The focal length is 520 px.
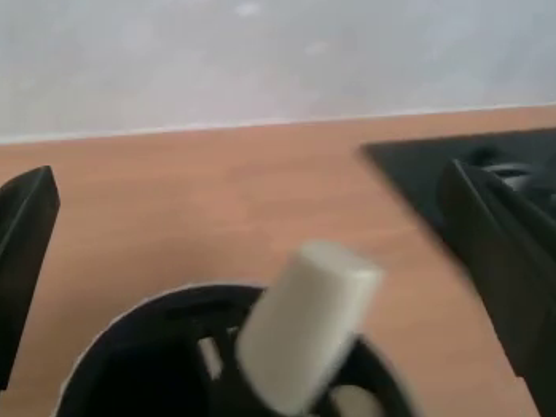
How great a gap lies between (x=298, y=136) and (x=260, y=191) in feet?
0.515

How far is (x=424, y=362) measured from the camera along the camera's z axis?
503mm

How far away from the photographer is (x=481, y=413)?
0.479 metres

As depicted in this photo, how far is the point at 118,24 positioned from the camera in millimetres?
612

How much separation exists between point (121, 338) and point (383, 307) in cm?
37.2

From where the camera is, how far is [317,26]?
2.395 feet

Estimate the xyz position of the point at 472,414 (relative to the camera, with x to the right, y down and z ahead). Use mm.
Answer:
(168, 180, 474)

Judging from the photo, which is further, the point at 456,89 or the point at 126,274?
the point at 456,89

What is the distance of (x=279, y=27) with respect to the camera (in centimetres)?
70.7

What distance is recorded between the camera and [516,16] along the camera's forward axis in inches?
33.01

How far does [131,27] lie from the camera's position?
0.622 m

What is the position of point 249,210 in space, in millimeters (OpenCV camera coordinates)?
(-35, 3, 604)

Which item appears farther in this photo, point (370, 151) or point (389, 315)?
point (370, 151)

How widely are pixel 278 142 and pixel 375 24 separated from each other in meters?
0.225

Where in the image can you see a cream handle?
(309, 328)

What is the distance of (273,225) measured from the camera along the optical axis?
0.598m

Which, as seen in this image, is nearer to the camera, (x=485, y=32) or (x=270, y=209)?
(x=270, y=209)

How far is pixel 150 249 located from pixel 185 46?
29.6cm
